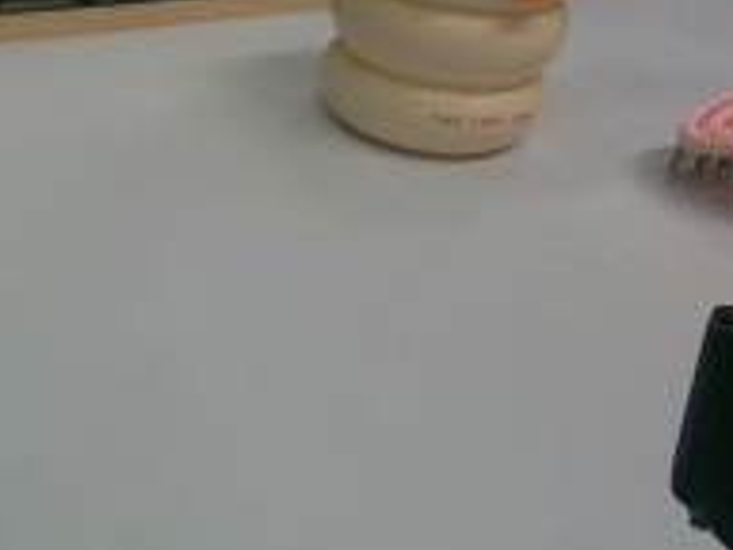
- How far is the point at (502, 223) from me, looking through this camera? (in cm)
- 34.9 centimeters.
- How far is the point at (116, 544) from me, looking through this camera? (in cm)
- 18.9 centimeters.
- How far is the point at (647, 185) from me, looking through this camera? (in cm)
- 39.8 centimeters.
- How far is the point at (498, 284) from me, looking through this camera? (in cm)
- 31.2 centimeters.
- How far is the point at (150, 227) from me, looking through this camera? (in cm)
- 30.0 centimeters.
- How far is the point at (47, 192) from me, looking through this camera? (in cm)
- 30.6 centimeters.
